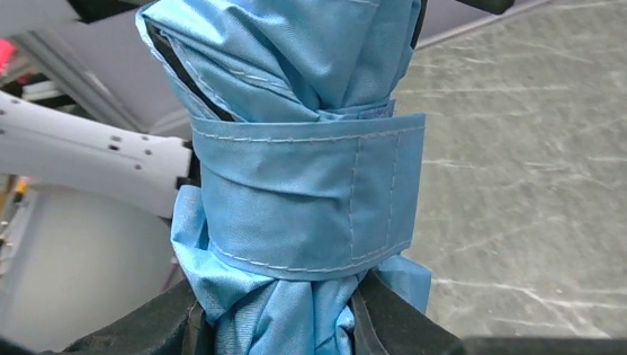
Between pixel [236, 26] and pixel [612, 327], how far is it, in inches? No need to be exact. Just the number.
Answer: 16
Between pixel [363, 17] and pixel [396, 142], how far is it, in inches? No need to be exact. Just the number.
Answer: 1
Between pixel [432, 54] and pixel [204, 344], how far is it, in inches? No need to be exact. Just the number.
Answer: 24
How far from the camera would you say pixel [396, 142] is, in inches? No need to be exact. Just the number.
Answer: 4
